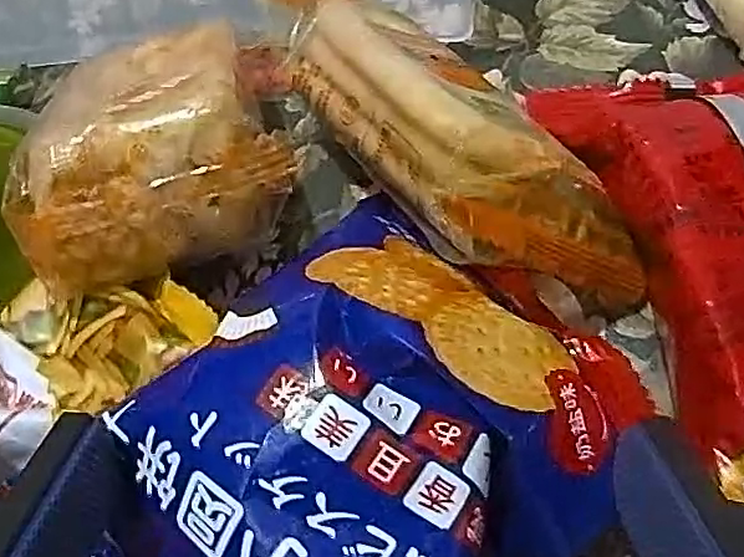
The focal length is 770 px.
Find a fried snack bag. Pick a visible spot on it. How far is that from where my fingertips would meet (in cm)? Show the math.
Where the fingertips would meet: pixel (365, 448), depth ≈ 12.9 cm
Fried snack bag: pixel (411, 108), depth ≈ 13.7 cm
Ahead = object depth − fingertip depth = 13.7 − 12.9 = 0.8 cm
Right of the fingertips ≈ 0.8 cm
Down from the fingertips ≈ -5.9 cm
Straight-line distance = √(ahead² + right² + down²) = √(0.8² + 0.8² + (-5.9)²) = 6.0 cm
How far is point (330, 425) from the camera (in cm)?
10.6
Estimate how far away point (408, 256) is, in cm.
13.0
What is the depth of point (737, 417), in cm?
10.7
